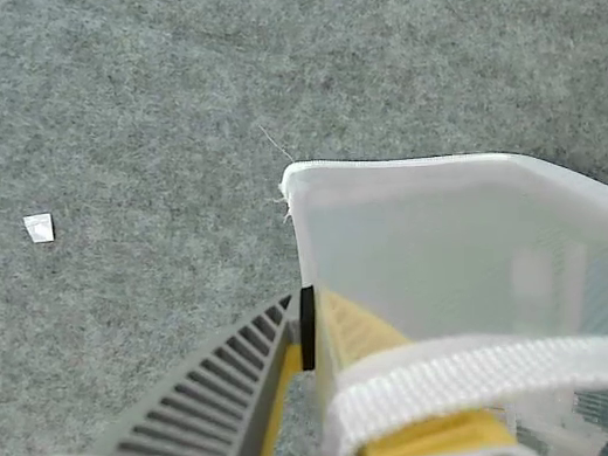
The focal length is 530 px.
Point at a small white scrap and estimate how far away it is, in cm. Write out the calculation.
Pixel: (39, 227)
Endpoints: (37, 214), (41, 243)
Size in pixels = √((41 − 37)² + (243 − 214)²) = 29 px
True size ≈ 1.5 cm
Depth = focal length × true size ÷ size in pixels = 530 × 1.5 ÷ 29 = 27.4 cm
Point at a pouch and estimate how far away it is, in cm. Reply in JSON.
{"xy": [442, 249], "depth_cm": 20.6}
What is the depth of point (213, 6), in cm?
26.3
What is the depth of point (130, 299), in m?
0.271
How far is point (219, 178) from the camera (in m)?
0.268
